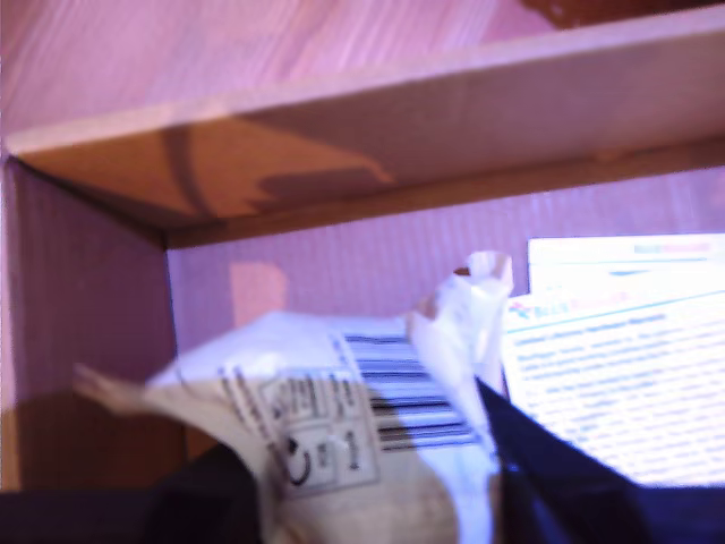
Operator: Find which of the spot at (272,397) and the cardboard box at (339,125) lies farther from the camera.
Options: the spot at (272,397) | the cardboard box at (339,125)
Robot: the cardboard box at (339,125)
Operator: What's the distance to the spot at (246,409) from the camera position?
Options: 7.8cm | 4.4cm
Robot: 7.8cm
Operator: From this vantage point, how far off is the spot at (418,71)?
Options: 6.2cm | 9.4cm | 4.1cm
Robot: 9.4cm
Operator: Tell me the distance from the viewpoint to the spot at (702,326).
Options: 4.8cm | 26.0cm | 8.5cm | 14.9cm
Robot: 14.9cm
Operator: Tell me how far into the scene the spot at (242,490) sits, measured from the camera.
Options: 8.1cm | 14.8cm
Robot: 8.1cm
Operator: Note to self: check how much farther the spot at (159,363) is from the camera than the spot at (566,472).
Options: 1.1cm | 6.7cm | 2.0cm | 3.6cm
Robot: 6.7cm
